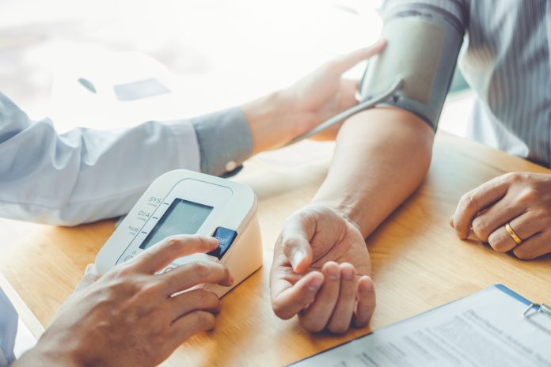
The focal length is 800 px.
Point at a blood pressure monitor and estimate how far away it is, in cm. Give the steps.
Position in the image: (191, 217)
Edge pixels: (118, 226), (257, 221)
Size in pixels = sqrt((257 - 118)^2 + (226 - 221)^2) = 139 px
Actual size: about 13.0 cm
Distance = focal length * actual size / size in pixels = 800 * 13.0 / 139 = 74.8 cm
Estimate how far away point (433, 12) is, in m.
0.95
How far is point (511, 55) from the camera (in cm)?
97.5
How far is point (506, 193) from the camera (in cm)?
78.3
